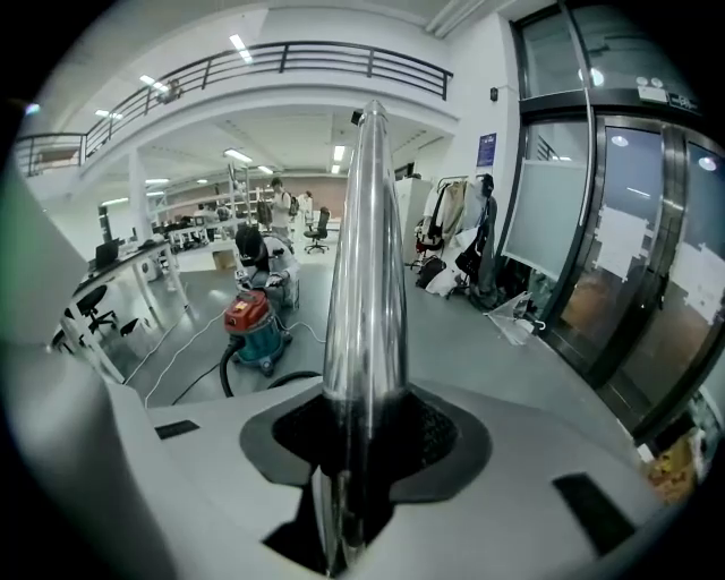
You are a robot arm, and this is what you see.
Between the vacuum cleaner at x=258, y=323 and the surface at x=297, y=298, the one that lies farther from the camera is the surface at x=297, y=298.
